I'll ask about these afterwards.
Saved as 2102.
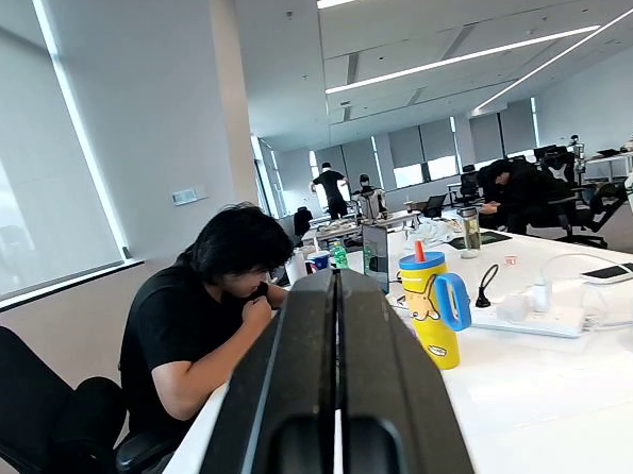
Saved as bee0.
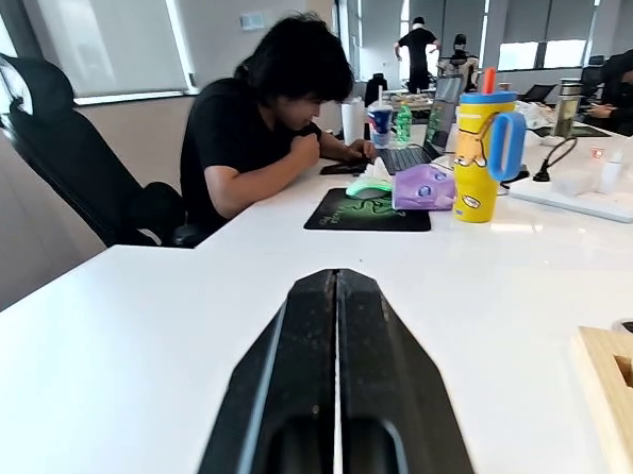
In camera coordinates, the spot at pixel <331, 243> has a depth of 554 millimetres.
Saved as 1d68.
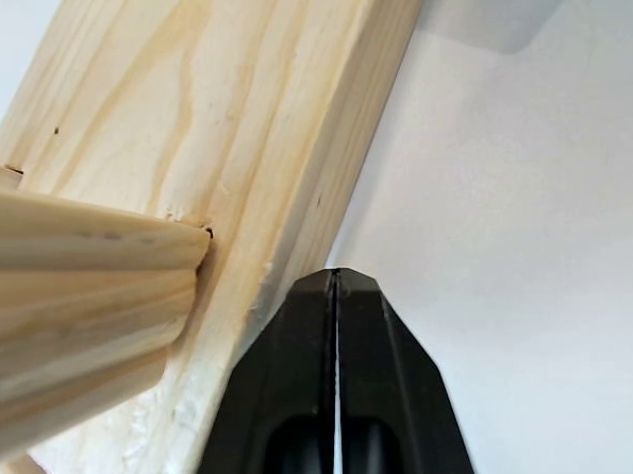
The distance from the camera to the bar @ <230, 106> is 107 millimetres.
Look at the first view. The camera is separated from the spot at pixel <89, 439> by 831 millimetres.
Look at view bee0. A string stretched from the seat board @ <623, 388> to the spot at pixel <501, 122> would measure 399 millimetres.
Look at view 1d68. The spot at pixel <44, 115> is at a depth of 155 millimetres.
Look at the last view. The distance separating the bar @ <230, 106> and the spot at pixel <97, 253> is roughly 61 millimetres.
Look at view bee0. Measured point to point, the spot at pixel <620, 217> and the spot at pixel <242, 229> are 683 millimetres apart.
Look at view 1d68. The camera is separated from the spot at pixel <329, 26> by 98 millimetres.
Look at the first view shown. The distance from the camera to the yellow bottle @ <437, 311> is 553 millimetres.
